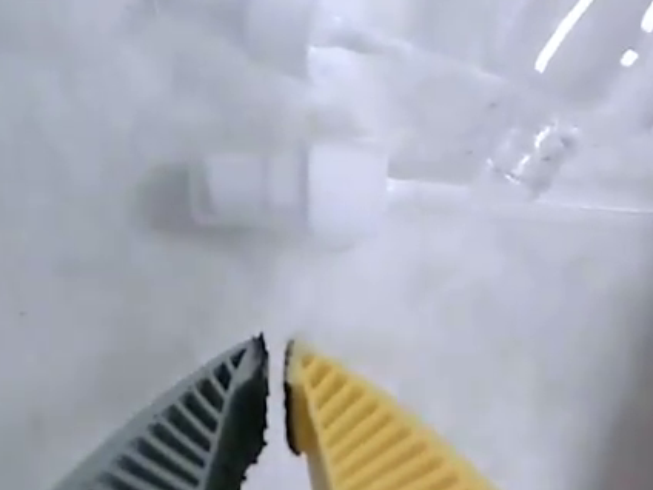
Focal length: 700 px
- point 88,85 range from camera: 0.156 m
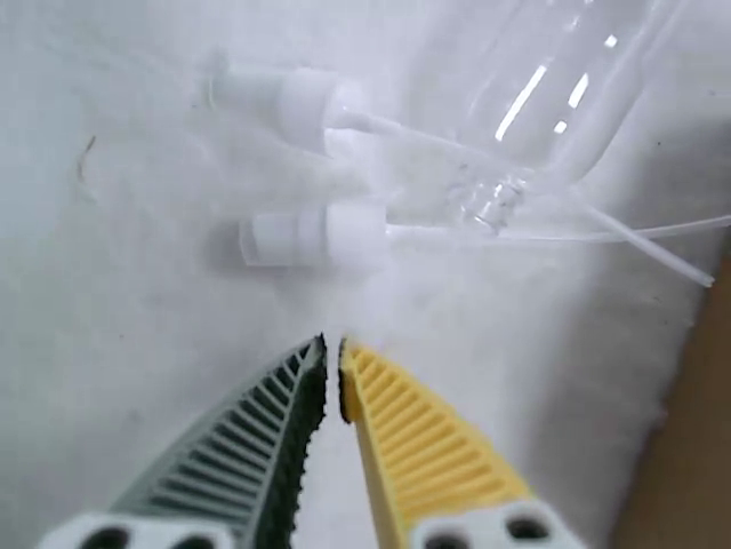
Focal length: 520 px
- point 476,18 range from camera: 0.159 m
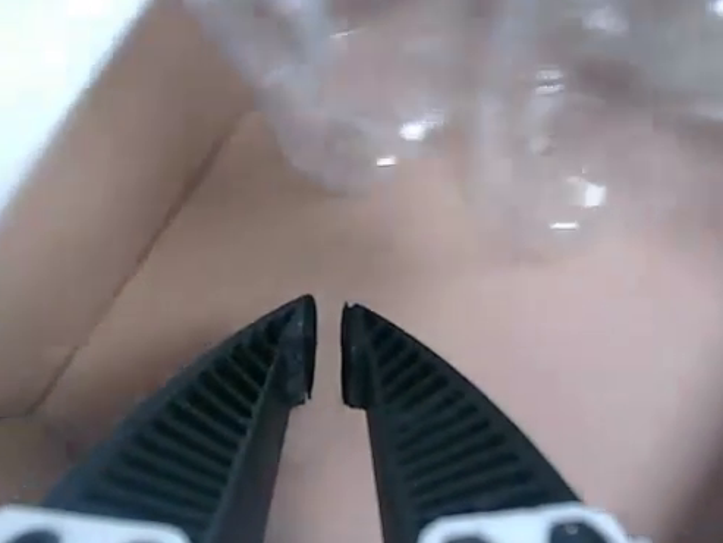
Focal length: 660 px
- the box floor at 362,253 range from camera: 0.161 m
